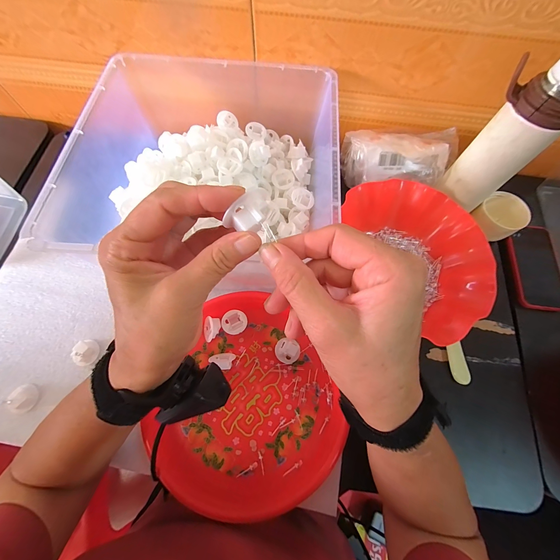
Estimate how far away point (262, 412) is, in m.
0.301
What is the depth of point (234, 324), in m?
0.345
